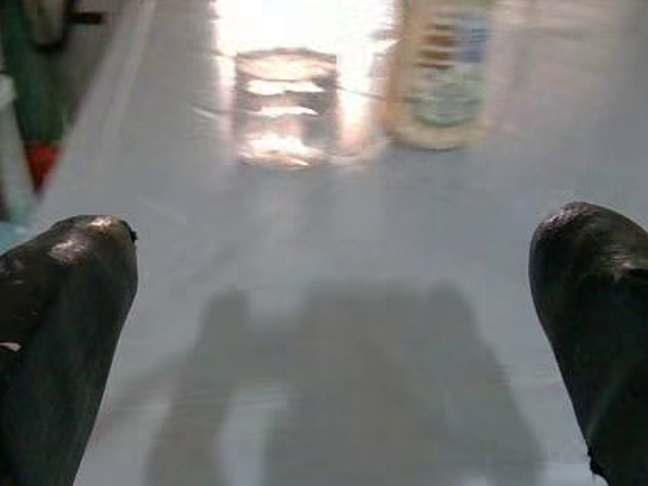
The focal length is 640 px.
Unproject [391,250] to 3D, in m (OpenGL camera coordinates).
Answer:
(0.031, -0.003, -0.297)

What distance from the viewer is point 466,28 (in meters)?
0.340

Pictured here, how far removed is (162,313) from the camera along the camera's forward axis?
0.247 metres

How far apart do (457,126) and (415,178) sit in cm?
4.1

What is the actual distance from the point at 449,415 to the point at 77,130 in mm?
304

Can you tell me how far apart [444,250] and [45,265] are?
241 millimetres

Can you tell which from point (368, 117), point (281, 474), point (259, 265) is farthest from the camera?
point (368, 117)

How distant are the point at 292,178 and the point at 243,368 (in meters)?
0.150

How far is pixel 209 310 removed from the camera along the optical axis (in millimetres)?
251

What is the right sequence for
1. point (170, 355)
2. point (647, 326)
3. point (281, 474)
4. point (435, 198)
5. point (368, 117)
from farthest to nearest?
point (368, 117), point (435, 198), point (170, 355), point (281, 474), point (647, 326)

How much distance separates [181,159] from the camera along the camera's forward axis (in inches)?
14.51

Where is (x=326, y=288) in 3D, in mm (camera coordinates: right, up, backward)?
(1, -19, -268)

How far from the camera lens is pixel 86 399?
8.3 centimetres

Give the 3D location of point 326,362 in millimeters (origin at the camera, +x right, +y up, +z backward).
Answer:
(1, -43, -232)

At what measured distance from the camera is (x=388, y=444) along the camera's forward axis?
204 millimetres

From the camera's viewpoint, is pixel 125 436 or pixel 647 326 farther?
pixel 125 436

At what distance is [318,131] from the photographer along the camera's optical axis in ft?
1.349

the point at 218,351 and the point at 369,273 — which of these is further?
the point at 369,273

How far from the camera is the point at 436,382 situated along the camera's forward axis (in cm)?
22.8

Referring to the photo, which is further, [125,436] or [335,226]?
[335,226]

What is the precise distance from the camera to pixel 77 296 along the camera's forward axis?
78mm

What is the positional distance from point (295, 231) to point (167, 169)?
3.90 inches

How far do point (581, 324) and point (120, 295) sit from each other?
0.066m
